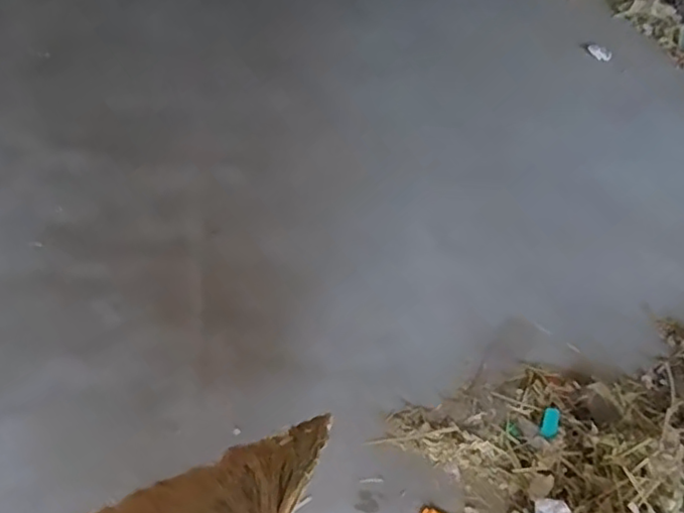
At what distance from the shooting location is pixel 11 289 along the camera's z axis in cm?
164.3

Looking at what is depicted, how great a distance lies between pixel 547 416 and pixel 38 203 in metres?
1.423

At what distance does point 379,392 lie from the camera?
4.895 ft

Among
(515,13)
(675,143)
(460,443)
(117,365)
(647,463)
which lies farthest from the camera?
(515,13)

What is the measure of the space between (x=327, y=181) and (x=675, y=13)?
1440mm

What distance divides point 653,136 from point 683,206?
28.2cm

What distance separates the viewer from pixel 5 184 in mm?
1771

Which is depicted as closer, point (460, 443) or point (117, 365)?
point (460, 443)

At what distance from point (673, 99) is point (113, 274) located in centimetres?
195.5

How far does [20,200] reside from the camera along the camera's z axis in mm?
1746

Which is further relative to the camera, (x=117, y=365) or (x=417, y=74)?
(x=417, y=74)

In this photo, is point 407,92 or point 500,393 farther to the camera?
point 407,92

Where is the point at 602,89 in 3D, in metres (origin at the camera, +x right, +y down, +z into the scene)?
(0.962, -0.615, 2.327)

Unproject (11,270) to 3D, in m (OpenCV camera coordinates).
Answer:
(-0.849, 0.038, 1.656)

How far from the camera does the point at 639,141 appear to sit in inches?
88.33

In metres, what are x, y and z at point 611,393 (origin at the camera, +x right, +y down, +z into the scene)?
(0.614, 0.312, 1.409)

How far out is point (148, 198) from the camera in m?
1.853

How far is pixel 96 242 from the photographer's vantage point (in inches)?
68.28

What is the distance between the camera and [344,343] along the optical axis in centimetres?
163.1

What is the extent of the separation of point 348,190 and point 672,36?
52.01 inches

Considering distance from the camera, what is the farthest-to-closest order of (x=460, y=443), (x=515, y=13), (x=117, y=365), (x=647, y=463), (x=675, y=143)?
(x=515, y=13) → (x=675, y=143) → (x=117, y=365) → (x=460, y=443) → (x=647, y=463)

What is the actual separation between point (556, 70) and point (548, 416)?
1.491m

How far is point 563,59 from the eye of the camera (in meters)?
2.386
